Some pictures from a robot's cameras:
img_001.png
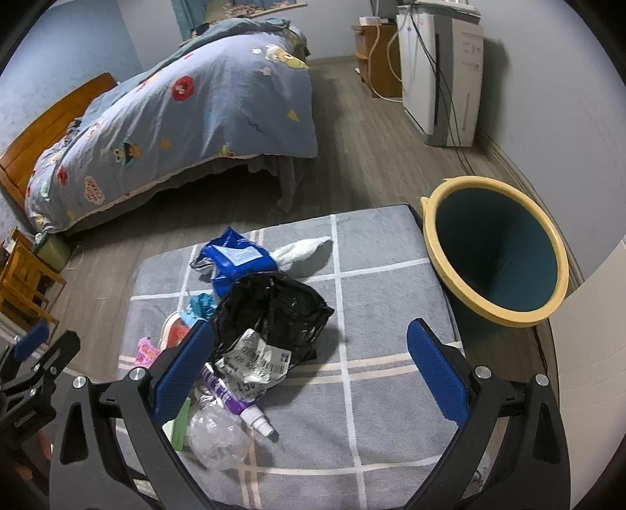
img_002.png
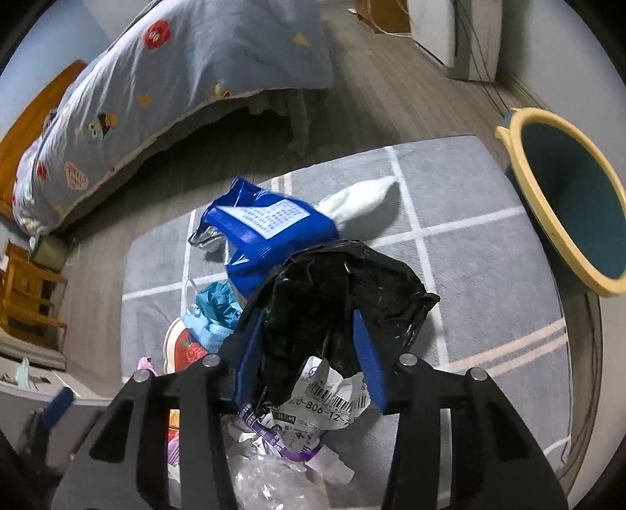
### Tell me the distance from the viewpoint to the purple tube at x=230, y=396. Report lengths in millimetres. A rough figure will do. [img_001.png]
222

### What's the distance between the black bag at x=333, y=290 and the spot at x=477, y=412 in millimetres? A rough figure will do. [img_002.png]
87

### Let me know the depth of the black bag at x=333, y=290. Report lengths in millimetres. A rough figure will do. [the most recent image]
119

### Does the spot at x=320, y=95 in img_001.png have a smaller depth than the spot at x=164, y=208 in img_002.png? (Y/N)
N.

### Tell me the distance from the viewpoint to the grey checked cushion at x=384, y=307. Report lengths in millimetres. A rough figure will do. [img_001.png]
277

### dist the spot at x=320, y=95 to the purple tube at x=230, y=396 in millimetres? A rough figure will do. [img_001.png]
1726

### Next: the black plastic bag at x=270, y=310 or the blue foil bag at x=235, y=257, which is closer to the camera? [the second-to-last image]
black plastic bag

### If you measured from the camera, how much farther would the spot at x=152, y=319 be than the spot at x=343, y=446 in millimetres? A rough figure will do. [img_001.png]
139

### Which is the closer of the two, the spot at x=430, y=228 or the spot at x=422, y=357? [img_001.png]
spot at x=422, y=357

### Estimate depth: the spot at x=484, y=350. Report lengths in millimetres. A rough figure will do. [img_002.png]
145

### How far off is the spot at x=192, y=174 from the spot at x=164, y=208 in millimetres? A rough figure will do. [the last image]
146

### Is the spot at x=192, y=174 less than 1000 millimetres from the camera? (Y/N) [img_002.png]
Y.

